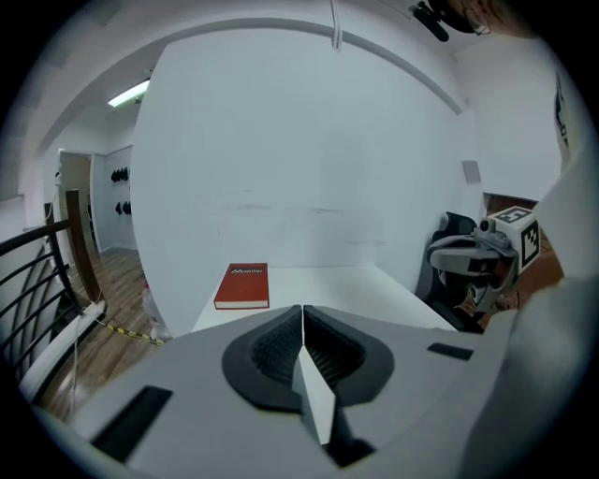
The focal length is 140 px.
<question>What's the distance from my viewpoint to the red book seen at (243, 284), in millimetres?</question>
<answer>Roughly 453 mm.</answer>
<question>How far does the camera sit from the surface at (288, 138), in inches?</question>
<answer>Roughly 20.0 in.</answer>
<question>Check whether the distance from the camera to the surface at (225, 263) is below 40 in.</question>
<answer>Yes.</answer>
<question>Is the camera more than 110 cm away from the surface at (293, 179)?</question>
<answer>No.</answer>
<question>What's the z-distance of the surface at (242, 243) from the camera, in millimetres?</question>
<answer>Roughly 596 mm.</answer>
